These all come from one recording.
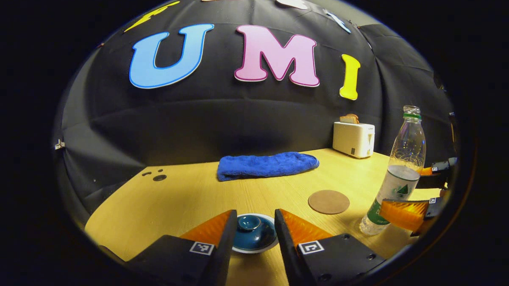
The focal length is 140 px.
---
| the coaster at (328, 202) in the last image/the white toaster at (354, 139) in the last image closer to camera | The coaster. |
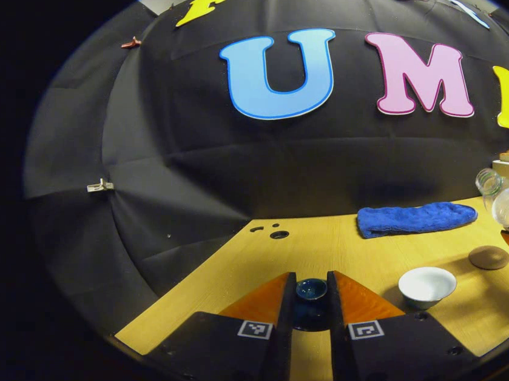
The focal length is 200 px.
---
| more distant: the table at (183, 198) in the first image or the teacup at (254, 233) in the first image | The table. |
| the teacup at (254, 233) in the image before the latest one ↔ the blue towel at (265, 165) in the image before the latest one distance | 13.3 inches. |
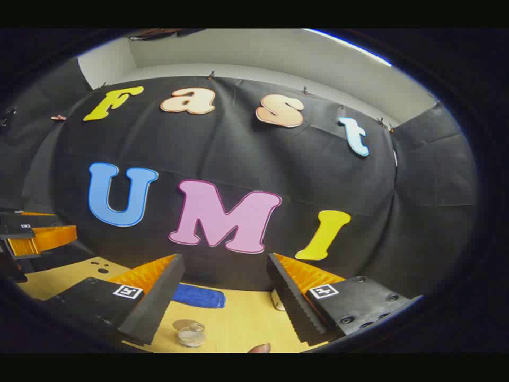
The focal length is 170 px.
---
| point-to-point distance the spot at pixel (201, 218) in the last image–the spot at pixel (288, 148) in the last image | 21.3 inches. |
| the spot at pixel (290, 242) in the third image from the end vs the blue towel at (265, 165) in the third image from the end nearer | The spot at pixel (290, 242) in the third image from the end. |
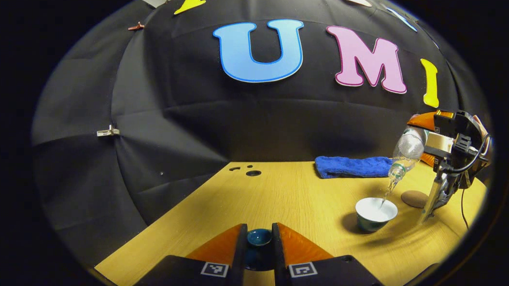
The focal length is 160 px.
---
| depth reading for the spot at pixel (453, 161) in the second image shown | 13.4 inches. |
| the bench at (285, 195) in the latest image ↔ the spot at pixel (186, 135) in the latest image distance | 19.6 inches. |
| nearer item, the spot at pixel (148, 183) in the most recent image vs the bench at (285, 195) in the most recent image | The bench at (285, 195) in the most recent image. |
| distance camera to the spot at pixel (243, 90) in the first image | 17.0 inches. |
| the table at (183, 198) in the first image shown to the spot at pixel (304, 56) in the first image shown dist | 27.3 inches. |
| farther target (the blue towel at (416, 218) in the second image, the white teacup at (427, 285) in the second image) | The blue towel. |
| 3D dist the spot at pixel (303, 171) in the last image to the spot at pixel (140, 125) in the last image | 27.5 inches. |
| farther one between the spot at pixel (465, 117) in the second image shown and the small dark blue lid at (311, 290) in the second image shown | The spot at pixel (465, 117) in the second image shown. |
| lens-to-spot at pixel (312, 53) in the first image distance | 16.1 inches. |
